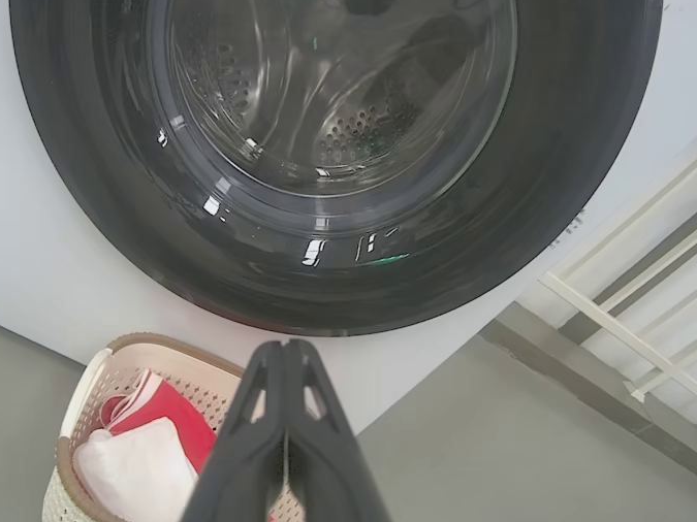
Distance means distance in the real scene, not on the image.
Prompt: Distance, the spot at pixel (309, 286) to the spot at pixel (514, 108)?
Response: 24.2 centimetres

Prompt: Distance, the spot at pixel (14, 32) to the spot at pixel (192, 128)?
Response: 16.5 centimetres

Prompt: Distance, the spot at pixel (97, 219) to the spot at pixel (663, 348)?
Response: 209.3 centimetres

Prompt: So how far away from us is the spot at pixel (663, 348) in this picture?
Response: 195.9 centimetres

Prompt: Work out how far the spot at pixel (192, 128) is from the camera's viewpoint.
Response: 48.8 centimetres

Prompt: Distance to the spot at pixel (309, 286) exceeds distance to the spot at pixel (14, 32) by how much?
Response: 12.6 centimetres

